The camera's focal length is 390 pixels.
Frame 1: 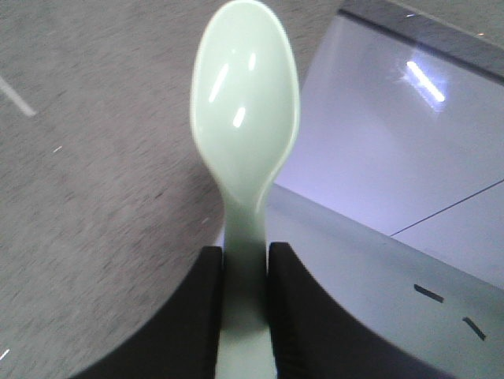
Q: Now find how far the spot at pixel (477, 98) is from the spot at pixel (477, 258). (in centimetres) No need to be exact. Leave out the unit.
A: 55
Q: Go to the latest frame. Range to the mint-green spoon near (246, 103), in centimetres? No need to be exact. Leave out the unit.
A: 11
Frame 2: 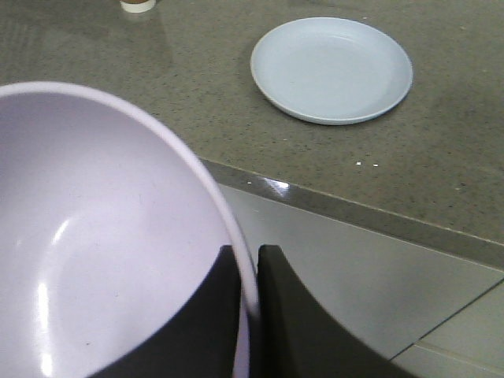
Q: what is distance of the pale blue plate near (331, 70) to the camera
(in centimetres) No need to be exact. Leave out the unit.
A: 56
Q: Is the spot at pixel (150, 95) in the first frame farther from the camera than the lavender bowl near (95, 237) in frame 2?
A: Yes.
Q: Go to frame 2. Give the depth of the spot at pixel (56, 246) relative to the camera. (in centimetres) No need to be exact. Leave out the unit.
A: 16
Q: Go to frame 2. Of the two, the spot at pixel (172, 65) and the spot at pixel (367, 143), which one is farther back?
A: spot at pixel (172, 65)
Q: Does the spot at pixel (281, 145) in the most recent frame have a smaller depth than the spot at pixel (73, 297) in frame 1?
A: No.
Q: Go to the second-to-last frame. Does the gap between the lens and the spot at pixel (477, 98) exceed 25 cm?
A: Yes.
